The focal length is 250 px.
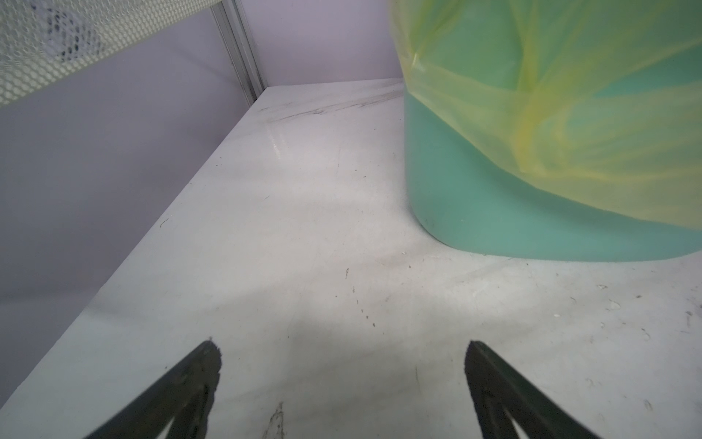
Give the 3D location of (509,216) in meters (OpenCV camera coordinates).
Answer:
(0.090, 0.000, 0.134)

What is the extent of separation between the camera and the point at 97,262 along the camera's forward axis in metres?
0.23

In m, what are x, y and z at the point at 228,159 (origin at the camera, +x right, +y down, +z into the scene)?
(-0.144, -0.066, 0.307)

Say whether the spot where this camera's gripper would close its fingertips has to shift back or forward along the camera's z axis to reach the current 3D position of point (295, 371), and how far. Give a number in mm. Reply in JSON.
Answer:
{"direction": "forward", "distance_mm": 51}

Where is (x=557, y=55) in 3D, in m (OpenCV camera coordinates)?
(0.060, -0.042, 0.069)

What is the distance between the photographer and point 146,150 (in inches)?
11.04

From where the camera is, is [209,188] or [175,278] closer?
[175,278]

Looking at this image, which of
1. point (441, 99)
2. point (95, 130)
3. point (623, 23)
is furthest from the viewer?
point (95, 130)

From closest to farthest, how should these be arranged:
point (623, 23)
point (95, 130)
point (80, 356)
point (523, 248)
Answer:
point (623, 23)
point (523, 248)
point (80, 356)
point (95, 130)

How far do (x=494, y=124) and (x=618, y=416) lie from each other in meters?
0.14

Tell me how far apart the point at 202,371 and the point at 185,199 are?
0.771 ft

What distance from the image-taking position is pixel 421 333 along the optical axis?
0.15 meters

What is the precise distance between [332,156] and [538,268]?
20.4 centimetres

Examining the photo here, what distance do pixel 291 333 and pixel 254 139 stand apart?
9.94 inches

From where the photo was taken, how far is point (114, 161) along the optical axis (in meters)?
0.25

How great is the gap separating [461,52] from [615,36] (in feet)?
0.12

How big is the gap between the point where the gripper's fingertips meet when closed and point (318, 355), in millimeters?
63

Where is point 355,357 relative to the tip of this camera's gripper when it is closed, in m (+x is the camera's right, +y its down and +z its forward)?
(0.007, 0.026, 0.051)

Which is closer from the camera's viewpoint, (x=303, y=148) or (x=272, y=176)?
(x=272, y=176)

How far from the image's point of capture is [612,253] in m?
0.14

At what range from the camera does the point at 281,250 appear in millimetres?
203

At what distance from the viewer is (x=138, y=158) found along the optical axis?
27.1cm

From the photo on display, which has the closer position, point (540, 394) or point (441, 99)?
point (540, 394)

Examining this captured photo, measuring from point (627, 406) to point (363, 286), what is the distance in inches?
5.37

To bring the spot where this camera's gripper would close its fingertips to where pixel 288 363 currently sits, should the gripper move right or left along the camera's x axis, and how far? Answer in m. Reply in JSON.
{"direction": "left", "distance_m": 0.033}

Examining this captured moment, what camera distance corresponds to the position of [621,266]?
151 mm

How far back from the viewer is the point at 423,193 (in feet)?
0.52
